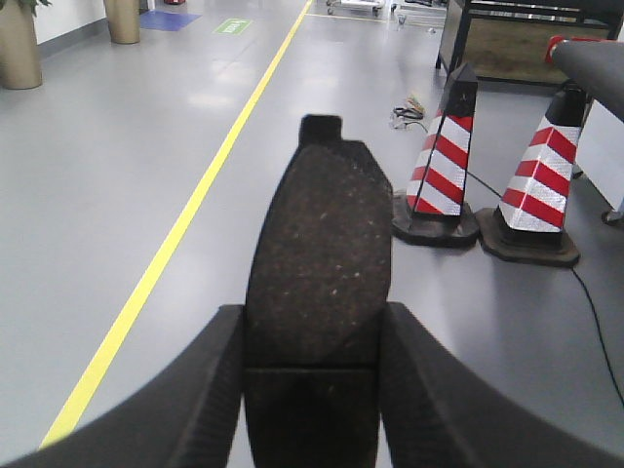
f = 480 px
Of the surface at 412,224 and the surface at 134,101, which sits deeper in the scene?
The surface at 134,101
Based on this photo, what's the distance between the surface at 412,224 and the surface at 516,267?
Approx. 0.41m
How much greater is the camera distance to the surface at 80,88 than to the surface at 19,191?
Approx. 1.11m
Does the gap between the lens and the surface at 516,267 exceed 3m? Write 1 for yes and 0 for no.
0
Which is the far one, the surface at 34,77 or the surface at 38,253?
The surface at 34,77
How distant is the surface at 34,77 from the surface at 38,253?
Approx. 1.92m
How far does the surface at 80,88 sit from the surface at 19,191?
Approx. 1.36m
